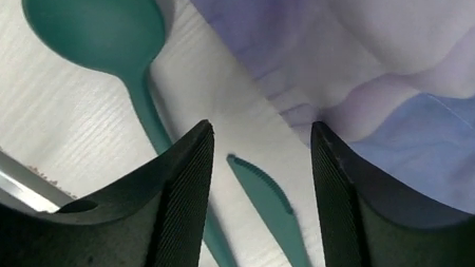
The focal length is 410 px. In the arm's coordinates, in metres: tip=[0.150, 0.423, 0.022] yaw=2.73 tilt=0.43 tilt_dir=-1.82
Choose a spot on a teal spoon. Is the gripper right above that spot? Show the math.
Teal spoon: at (92, 18)
Spot straight below the gripper: (261, 121)
Offset right in the image ~ -0.053 m
Offset up in the image ~ 0.041 m
Image right, in the arm's axes = (cos(yaw), sin(yaw)) = (cos(2.73), sin(2.73)) = (-0.916, 0.400)
Image up, in the arm's axes = (-sin(yaw), cos(yaw)) = (-0.400, -0.916)
Move = offset right * image right + offset up * image up = -0.053 * (-0.916, 0.400) + 0.041 * (-0.400, -0.916) = (0.032, -0.059) m
New position = tip + move = (0.150, 0.423) + (0.032, -0.059) = (0.182, 0.364) m
Distance to move = sqrt(0.032**2 + (-0.059)**2) = 0.067 m
Lined up (within 0.02 m)? 0.067 >= 0.02, so no
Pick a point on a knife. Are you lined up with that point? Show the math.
Knife: at (266, 192)
Spot straight below the gripper: (261, 121)
Offset right in the image ~ 0.002 m
Offset up in the image ~ -0.036 m
Image right, in the arm's axes = (cos(yaw), sin(yaw)) = (cos(2.73), sin(2.73)) = (-0.916, 0.400)
Image up, in the arm's axes = (-sin(yaw), cos(yaw)) = (-0.400, -0.916)
Move = offset right * image right + offset up * image up = 0.002 * (-0.916, 0.400) + (-0.036) * (-0.400, -0.916) = (0.013, 0.034) m
New position = tip + move = (0.150, 0.423) + (0.013, 0.034) = (0.163, 0.457) m
Distance to move = sqrt(0.013**2 + 0.034**2) = 0.036 m
Lined up (within 0.02 m)? 0.036 >= 0.02, so no
